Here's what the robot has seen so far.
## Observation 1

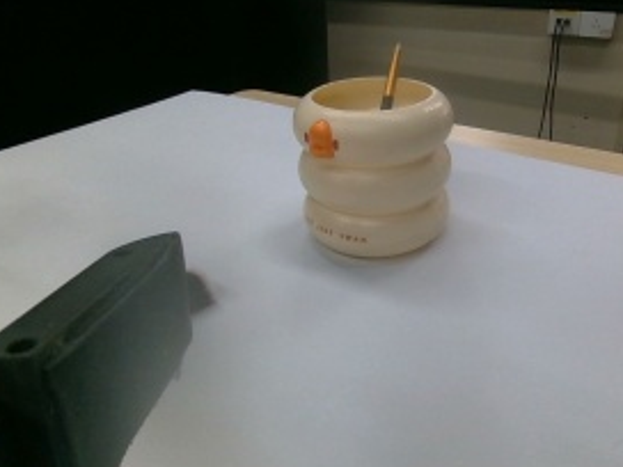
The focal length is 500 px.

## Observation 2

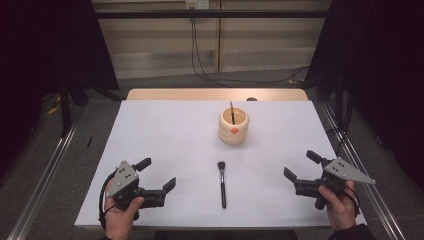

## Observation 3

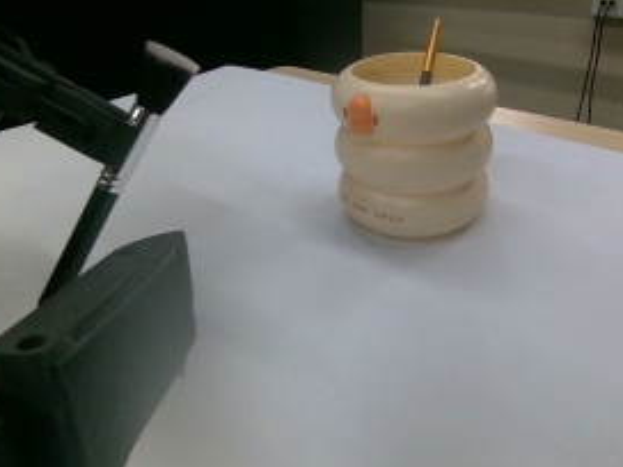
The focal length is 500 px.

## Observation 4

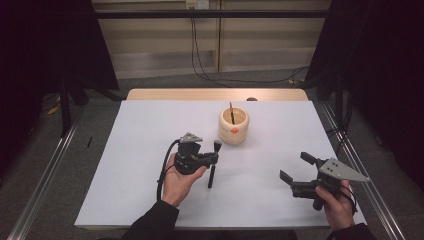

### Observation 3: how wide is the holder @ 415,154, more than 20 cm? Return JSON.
{"value": false}

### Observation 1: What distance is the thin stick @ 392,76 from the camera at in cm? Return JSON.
{"value_cm": 34.6}

